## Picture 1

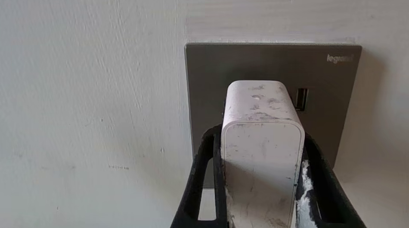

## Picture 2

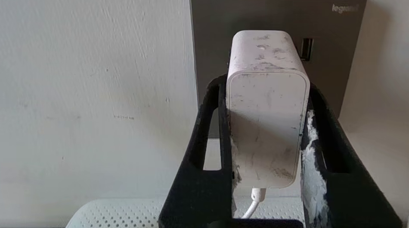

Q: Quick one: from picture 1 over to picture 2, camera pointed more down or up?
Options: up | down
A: down
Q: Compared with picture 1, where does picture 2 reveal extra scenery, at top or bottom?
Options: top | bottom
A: bottom
